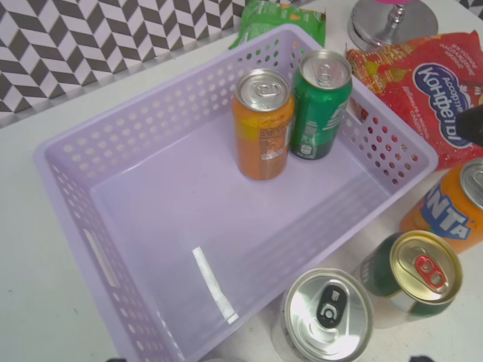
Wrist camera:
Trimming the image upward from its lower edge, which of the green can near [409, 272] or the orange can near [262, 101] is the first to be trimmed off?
the green can
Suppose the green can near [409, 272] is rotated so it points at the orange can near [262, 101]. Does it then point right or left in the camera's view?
left
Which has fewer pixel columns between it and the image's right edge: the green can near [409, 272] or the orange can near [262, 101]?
the green can
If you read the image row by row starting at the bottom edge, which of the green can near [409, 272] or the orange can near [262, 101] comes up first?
the green can
